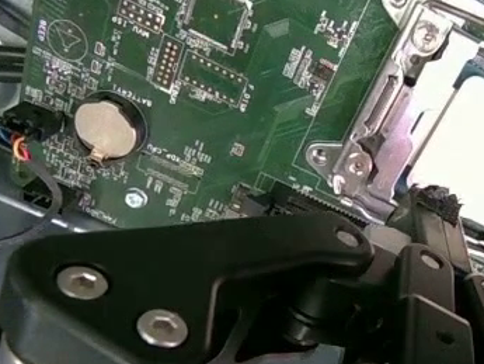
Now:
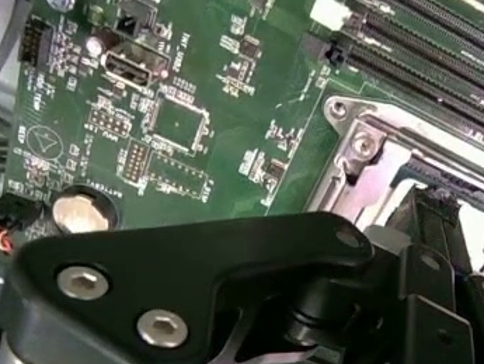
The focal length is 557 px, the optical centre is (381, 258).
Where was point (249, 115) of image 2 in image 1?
[296, 5]
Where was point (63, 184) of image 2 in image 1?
[87, 91]
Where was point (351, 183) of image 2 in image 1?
[409, 84]
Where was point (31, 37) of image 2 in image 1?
out of view
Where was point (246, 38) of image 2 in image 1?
out of view
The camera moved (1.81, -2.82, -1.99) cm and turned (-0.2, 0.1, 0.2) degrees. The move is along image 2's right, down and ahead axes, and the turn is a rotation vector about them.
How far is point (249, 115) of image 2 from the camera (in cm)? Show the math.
Same point in image 1: (296, 5)
Lens distortion: small
Corrected for the turn = (296, 5) rotated by (0.2, -0.1, -0.2) degrees = (294, 3)
Shift in y = 3 − 115 = -112 px
Pixels from centre = 3 − 258 = -255 px
Depth = (focal length × move down − pixels from centre × move ahead) ÷ shift = (557 × (-2.82) − (-255) × (-1.99)) ÷ (-112) = (-1570.74 − 507.45) ÷ (-112) = -2078.19 ÷ (-112) = 18.6 cm
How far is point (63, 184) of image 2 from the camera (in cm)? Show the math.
Same point in image 1: (87, 91)
Lens distortion: small
Corrected for the turn = (87, 91) rotated by (0.2, -0.1, -0.2) degrees = (85, 90)
Shift in y = 90 − 184 = -94 px
Pixels from centre = 90 − 258 = -168 px
Depth = (focal length × move down − pixels from centre × move ahead) ÷ shift = (557 × (-2.82) − (-168) × (-1.99)) ÷ (-94) = (-1570.74 − 334.32) ÷ (-94) = -1905.06 ÷ (-94) = 20.3 cm
